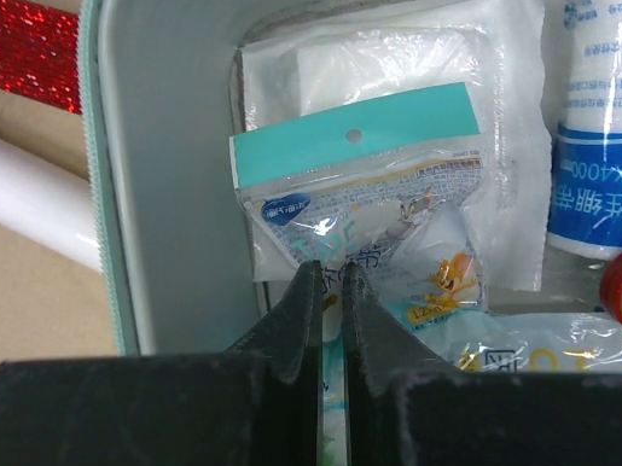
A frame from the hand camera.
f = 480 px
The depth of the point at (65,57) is 18.1 cm.
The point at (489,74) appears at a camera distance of 14.6 cm.
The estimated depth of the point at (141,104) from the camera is 13.5 cm.
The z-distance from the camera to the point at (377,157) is 14.3 cm.
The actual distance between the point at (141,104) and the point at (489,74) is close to 10.5 cm.
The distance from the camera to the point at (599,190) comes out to 13.0 cm.
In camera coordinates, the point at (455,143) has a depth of 13.9 cm.
